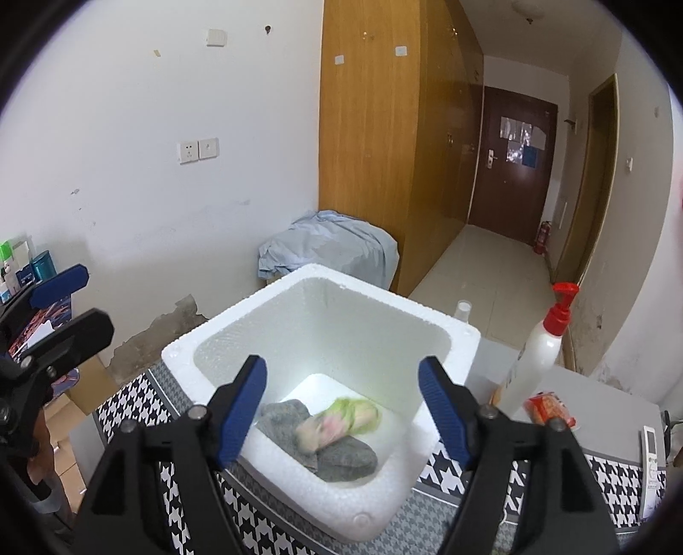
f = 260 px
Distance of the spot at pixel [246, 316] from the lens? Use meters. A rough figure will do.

0.2 metres.

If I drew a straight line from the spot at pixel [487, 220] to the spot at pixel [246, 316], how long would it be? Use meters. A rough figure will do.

3.8 metres.

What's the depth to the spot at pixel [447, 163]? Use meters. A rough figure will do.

1.6 metres.

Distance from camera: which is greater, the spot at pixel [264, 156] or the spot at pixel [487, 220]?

The spot at pixel [487, 220].

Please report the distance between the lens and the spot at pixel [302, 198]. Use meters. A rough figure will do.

1.4 metres.

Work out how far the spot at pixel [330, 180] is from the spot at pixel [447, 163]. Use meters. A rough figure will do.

0.9 metres.

